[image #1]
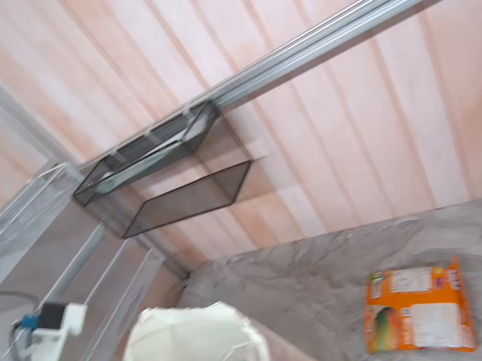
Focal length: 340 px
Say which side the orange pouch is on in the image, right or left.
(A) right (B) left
A
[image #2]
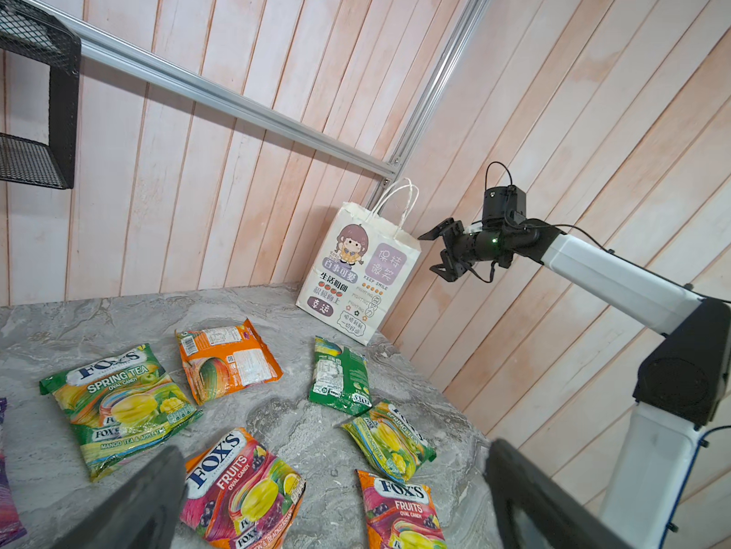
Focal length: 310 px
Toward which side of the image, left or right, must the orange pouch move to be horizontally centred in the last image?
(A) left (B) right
B
